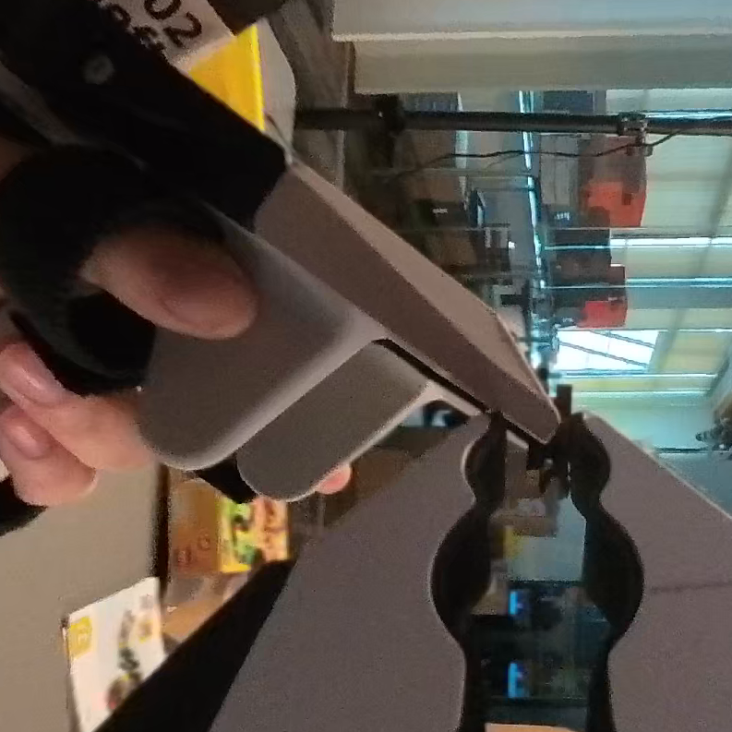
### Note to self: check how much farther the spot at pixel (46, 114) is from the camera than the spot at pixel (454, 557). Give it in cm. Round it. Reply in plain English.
My estimate is 8 cm.

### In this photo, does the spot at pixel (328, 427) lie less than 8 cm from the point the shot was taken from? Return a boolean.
False

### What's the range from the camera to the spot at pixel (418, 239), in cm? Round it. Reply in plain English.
That's 467 cm.

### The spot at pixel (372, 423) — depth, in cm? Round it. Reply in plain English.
Roughly 17 cm from the viewpoint.

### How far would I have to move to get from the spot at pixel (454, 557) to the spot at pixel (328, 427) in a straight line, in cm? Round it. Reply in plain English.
Roughly 8 cm in a straight line.

